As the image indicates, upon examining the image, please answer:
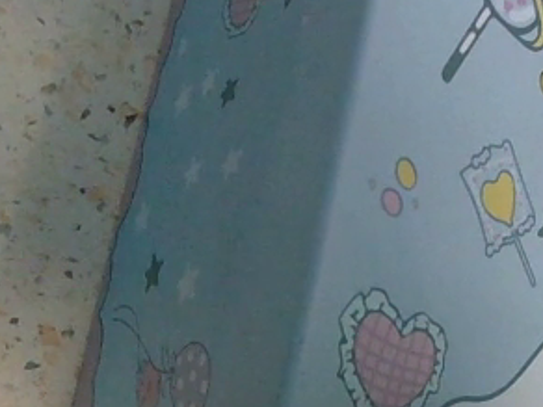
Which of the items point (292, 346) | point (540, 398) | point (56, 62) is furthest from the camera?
point (56, 62)

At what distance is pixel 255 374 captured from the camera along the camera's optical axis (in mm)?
92

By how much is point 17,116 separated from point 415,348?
8.7cm

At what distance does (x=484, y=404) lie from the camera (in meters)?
0.10

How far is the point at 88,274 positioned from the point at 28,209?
1.7 cm

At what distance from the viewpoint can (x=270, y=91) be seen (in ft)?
0.36

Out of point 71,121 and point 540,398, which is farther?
point 71,121

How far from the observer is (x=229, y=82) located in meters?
0.12

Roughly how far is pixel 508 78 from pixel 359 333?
0.144 feet

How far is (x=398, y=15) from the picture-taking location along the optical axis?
3.70 inches

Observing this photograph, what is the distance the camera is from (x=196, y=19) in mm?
142

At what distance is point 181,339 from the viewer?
11.3cm

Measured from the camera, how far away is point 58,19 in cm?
14.2

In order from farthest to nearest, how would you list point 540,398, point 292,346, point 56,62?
point 56,62 → point 540,398 → point 292,346

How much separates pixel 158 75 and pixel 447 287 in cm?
8.1

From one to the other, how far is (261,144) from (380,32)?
2.5cm

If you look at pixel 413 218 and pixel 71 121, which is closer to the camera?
pixel 413 218

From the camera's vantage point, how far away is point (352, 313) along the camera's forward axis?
3.53 inches

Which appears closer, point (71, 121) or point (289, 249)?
point (289, 249)

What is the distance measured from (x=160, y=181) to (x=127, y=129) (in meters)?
0.02

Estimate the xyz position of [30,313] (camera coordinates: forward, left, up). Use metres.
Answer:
(0.142, 0.045, -0.021)

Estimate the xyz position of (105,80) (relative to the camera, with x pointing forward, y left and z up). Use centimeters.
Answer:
(14.8, 3.3, 2.4)

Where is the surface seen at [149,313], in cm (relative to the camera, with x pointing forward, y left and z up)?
(12.6, 2.0, -1.9)
